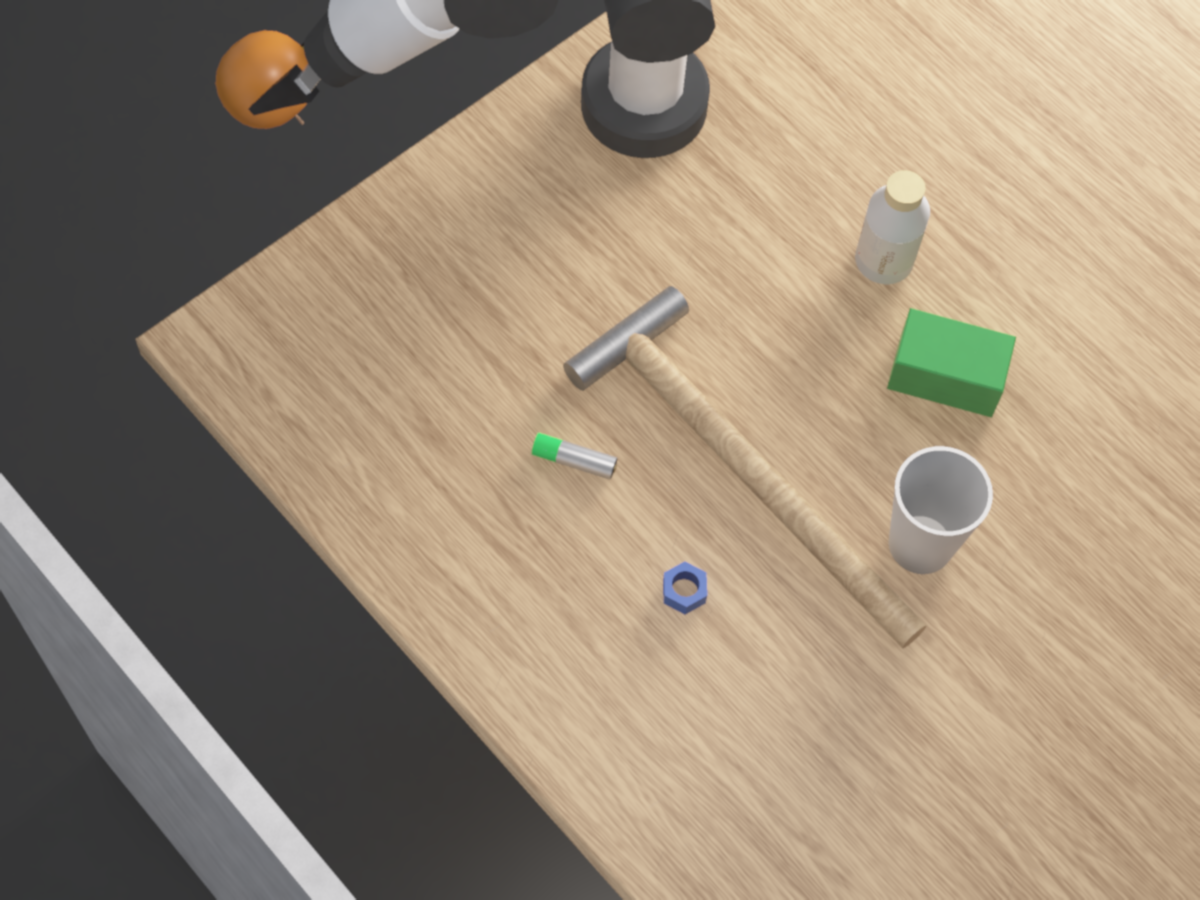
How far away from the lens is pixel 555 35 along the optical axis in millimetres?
2700

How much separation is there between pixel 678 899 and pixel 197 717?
0.382m

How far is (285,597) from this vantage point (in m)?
2.356

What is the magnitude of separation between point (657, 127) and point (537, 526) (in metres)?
0.359

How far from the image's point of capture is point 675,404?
165.1cm

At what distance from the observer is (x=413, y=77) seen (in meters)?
2.665

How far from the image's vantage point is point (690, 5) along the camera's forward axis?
1601 millimetres

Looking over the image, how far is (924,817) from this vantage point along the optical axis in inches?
60.33

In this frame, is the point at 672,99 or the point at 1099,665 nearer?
the point at 1099,665

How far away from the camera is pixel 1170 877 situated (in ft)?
4.984

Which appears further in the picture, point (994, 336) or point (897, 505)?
point (994, 336)

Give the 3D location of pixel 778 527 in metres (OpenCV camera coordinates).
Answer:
(0.138, 0.060, 1.628)

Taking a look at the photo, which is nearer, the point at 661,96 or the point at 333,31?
the point at 333,31

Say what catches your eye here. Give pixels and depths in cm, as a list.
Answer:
- nut (689,575): 159.8 cm
- cup (937,504): 161.3 cm

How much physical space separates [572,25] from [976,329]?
3.906ft

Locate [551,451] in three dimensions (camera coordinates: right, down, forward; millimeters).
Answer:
(-37, 1, 1632)

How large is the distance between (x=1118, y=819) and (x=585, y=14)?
4.904 feet

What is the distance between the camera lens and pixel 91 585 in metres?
1.373
